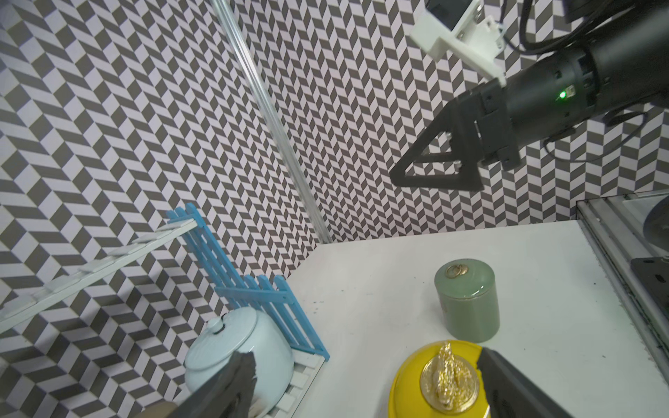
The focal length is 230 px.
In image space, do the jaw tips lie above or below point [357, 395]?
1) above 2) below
1
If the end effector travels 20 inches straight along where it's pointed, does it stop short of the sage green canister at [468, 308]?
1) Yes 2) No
2
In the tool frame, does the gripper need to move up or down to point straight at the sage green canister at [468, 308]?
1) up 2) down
2
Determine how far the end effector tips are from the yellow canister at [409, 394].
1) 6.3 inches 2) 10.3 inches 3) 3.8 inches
1
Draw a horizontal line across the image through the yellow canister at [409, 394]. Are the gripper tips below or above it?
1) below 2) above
2
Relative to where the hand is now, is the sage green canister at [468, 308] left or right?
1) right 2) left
1
